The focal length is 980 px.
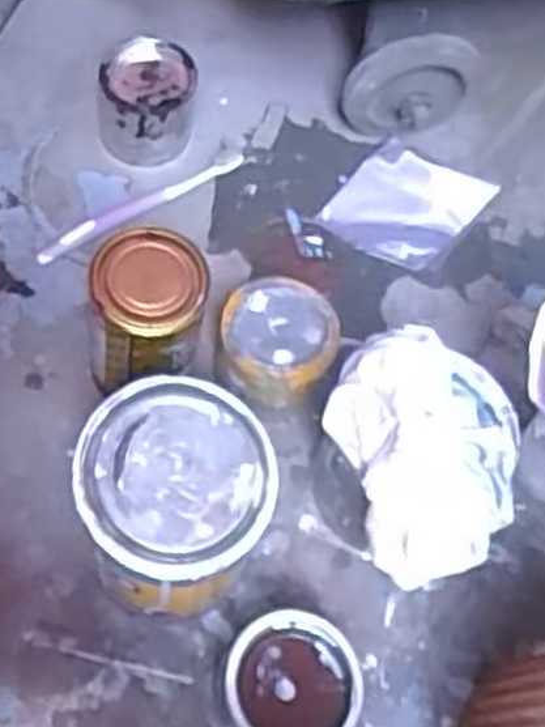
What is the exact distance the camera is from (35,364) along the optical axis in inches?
27.23

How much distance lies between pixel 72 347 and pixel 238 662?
9.76 inches

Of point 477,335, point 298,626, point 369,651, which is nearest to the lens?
point 298,626

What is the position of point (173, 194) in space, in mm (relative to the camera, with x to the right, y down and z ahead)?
(-78, -134, 766)

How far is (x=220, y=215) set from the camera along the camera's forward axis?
2.513 feet

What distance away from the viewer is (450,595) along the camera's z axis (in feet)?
2.218

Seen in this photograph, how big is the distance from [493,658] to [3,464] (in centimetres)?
33.1

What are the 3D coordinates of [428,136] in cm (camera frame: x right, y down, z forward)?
(12.7, -18.8, 81.2)

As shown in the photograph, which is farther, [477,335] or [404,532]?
[477,335]

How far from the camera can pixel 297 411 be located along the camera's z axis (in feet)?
2.281

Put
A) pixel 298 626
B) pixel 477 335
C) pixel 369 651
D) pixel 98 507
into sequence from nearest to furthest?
pixel 98 507, pixel 298 626, pixel 369 651, pixel 477 335

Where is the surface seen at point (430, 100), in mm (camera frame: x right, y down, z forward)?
(124, -207, 769)

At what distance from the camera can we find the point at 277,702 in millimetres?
569

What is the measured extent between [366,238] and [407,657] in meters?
0.299

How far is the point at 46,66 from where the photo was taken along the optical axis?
0.807 metres

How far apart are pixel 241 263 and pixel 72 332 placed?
141 mm

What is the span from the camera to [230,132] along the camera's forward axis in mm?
799

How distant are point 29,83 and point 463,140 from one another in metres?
0.367

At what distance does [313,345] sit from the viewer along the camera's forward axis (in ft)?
2.136

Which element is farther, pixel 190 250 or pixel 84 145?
pixel 84 145

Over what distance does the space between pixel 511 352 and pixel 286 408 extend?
6.94 inches

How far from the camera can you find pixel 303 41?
84.9cm

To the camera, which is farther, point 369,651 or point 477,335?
point 477,335
